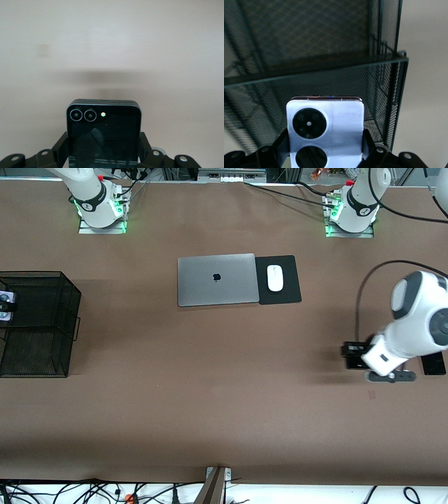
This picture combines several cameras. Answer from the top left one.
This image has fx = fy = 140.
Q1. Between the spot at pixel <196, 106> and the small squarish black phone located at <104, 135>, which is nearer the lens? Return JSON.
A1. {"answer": "small squarish black phone located at <104, 135>"}

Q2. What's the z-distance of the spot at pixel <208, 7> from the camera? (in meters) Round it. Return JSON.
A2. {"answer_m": 0.29}

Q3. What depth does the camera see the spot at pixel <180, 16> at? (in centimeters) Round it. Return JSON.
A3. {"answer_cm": 29}

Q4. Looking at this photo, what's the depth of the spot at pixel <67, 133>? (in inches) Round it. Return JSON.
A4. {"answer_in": 5}

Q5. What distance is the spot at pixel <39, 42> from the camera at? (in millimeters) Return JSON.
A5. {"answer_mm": 287}

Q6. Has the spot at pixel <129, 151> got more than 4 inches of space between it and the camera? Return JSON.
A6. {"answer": true}

